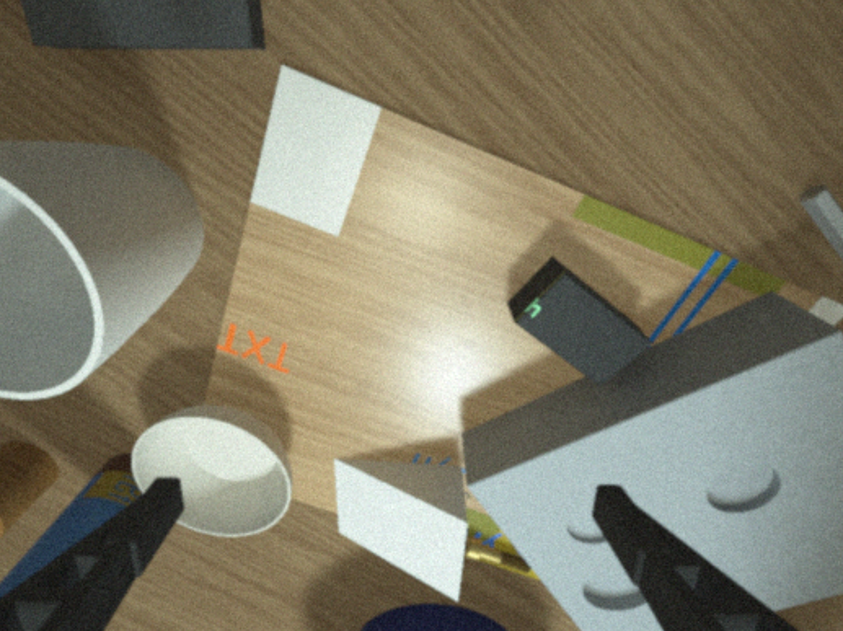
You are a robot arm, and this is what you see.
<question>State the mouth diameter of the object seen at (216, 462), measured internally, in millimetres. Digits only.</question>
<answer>80</answer>
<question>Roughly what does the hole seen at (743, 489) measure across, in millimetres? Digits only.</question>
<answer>30</answer>
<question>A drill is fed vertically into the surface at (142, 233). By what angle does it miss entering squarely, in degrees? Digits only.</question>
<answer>86</answer>
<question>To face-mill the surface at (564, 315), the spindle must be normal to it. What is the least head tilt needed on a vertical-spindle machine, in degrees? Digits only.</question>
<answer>0</answer>
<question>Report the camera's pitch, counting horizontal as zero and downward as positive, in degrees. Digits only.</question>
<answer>65</answer>
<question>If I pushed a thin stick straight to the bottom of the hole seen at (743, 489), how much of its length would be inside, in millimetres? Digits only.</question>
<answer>5</answer>
